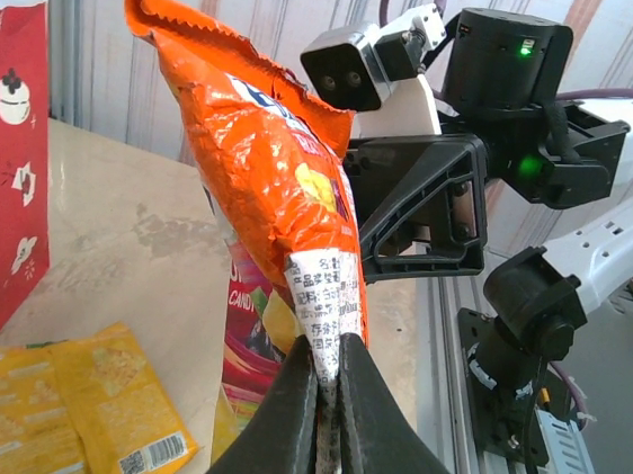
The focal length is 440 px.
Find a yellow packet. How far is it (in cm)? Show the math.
Position in the image: (132, 431)
Edges: (74, 424), (162, 390)
Size in the image = sqrt((162 - 74)^2 + (424 - 390)^2) = 94 px
Real size: about 6.7 cm
Depth = focal length * real size / size in the image = 440 * 6.7 / 94 = 31.4 cm
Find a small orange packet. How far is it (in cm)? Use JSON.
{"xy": [270, 143], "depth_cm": 8.5}
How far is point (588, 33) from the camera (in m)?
0.61
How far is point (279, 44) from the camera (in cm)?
68.9
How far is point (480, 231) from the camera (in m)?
0.22
